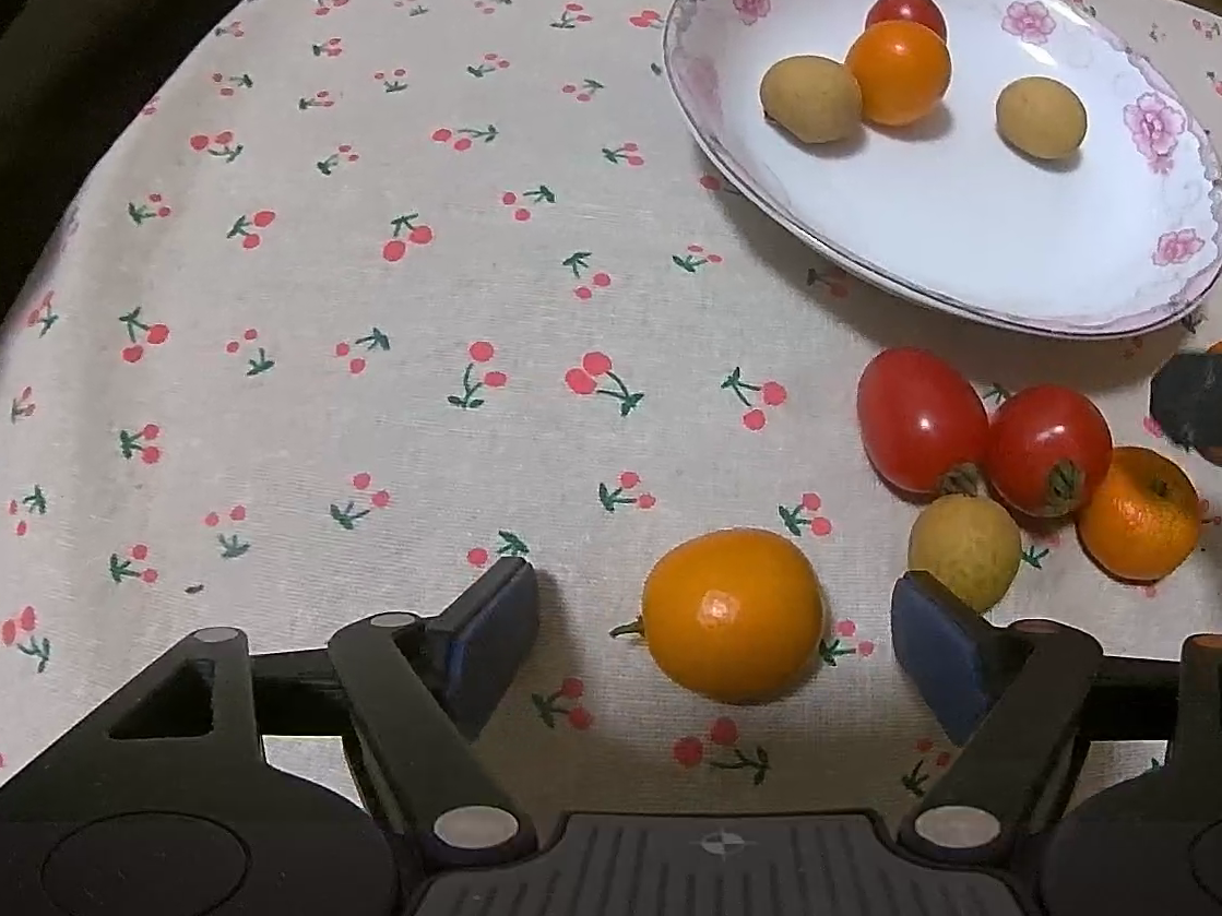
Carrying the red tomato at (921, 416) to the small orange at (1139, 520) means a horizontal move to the right in the frame.
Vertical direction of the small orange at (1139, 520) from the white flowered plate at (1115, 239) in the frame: down
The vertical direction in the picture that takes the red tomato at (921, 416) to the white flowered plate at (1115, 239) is up.
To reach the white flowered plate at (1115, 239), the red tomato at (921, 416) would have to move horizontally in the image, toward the right.
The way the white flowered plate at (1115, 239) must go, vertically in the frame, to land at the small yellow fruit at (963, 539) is down.
